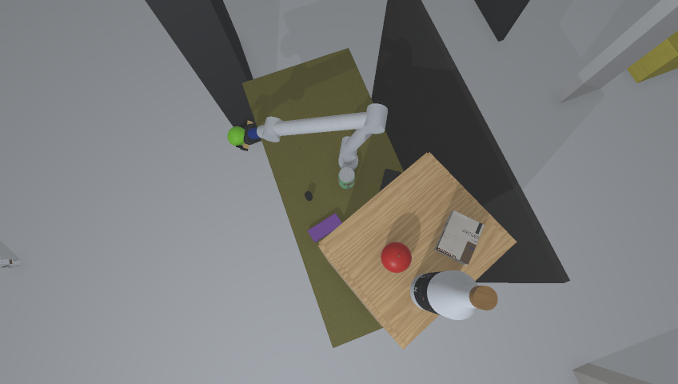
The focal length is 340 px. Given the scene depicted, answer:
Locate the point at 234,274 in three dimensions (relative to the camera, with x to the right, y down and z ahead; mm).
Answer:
(-665, 522, 2190)

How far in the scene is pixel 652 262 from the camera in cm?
219.0

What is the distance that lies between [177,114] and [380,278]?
7.454 feet

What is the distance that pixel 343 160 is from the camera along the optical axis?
1402 mm

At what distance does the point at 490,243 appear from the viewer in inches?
29.55

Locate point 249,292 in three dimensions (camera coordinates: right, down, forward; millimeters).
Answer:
(-560, 631, 2161)

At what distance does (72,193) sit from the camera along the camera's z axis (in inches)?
91.89

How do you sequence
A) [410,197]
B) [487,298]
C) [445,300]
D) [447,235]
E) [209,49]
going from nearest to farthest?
[487,298] → [445,300] → [447,235] → [410,197] → [209,49]

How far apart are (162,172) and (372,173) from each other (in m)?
1.640

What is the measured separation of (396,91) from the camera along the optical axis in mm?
1695

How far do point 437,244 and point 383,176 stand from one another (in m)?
0.722

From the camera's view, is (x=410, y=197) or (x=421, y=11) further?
(x=421, y=11)

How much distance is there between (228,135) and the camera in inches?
54.23

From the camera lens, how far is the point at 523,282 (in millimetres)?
1167

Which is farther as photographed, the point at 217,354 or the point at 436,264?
the point at 217,354

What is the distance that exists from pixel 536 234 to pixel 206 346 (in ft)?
6.337

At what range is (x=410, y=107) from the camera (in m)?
1.596

